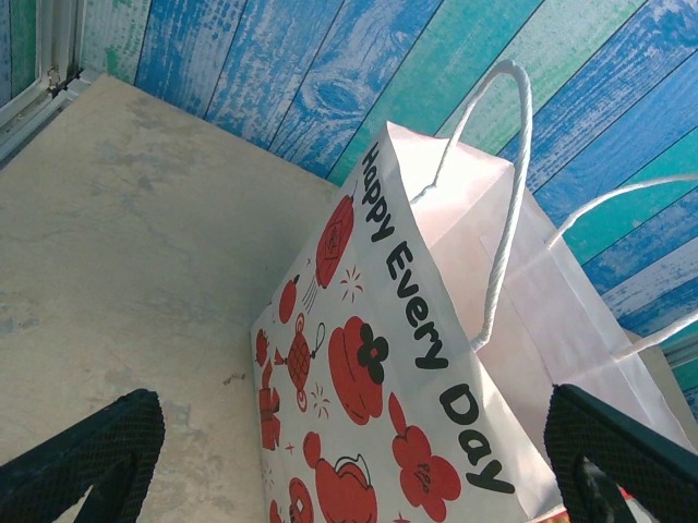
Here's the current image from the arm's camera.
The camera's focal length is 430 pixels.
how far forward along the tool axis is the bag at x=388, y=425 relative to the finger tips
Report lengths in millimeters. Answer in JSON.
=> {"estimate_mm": 77}
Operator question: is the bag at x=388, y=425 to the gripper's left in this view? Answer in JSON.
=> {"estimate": false}
